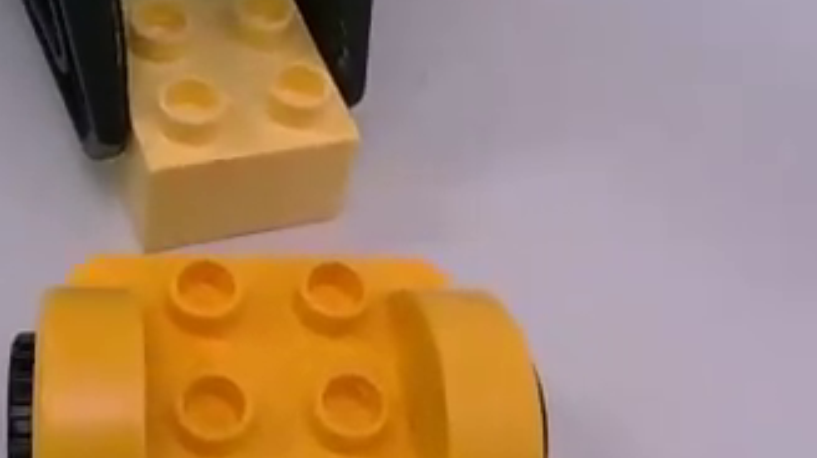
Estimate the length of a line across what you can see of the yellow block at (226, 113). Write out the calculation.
Actual span ≈ 3.1 cm
Edges: (133, 119), (344, 106)
Span in the image = √((344 - 133)² + (119 - 106)²) = 211 px
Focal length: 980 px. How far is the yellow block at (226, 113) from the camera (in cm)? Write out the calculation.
Depth = focal length · actual span / span in the image = 980 · 3.1 / 211 = 14.4 cm
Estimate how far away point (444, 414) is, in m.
0.110
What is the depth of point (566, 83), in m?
0.186
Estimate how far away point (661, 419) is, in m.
0.148
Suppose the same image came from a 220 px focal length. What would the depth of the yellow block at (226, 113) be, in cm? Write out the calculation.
Depth = focal length · actual span / span in the image = 220 · 3.1 / 211 = 3.2 cm
